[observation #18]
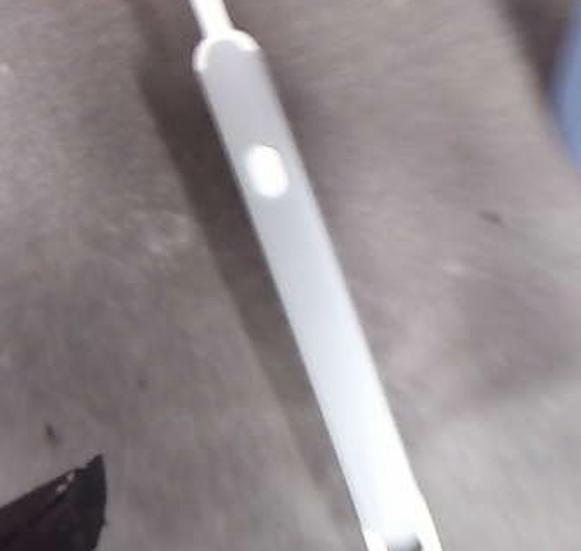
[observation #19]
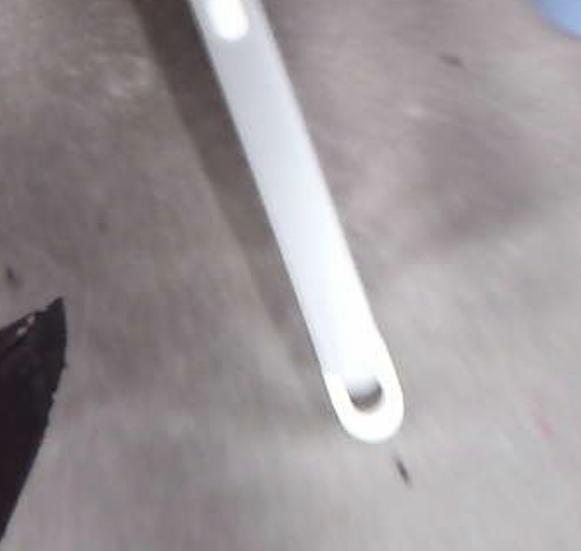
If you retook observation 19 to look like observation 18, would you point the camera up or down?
up
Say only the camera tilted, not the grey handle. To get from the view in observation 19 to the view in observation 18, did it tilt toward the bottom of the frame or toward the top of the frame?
toward the top of the frame
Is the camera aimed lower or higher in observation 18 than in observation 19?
higher
